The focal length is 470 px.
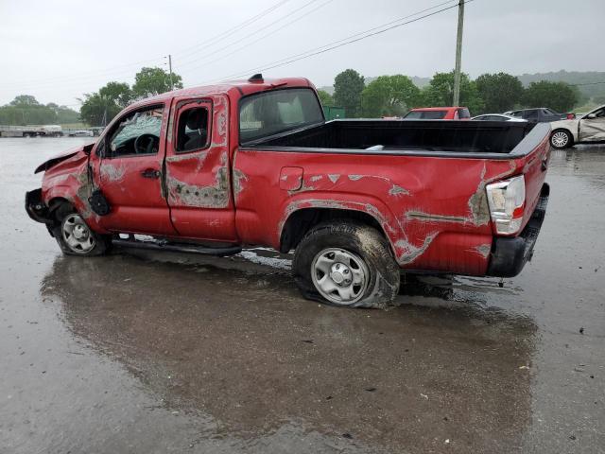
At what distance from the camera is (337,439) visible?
2.46 meters

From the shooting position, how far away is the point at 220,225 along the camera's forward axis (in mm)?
4426

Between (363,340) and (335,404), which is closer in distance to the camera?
(335,404)

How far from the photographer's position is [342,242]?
3.82 meters

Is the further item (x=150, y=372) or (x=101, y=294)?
(x=101, y=294)

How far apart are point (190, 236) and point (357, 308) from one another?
1863 millimetres

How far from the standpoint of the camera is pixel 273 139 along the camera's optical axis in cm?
464

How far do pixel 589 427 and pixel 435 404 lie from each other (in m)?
0.77

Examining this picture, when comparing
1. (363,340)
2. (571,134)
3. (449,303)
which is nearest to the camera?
(363,340)

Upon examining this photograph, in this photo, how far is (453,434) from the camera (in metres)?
2.46

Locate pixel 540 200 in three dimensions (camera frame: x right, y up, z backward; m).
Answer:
(2.27, 0.26, -4.52)

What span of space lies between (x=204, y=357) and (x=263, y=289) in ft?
4.33

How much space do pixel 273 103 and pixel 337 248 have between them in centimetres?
188

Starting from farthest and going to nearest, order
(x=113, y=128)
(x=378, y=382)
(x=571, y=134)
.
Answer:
1. (x=571, y=134)
2. (x=113, y=128)
3. (x=378, y=382)

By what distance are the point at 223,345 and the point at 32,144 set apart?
127ft

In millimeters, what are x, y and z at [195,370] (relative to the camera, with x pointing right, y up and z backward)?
(-720, -962, -3180)

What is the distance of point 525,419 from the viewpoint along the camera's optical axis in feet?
8.41

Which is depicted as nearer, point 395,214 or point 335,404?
point 335,404

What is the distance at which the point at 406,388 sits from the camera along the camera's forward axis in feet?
9.48

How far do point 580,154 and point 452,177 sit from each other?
1383 centimetres

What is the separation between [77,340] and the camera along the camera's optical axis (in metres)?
3.67

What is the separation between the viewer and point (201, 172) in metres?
4.39

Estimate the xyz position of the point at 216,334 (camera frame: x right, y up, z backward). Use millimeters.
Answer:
(-665, -835, -3684)
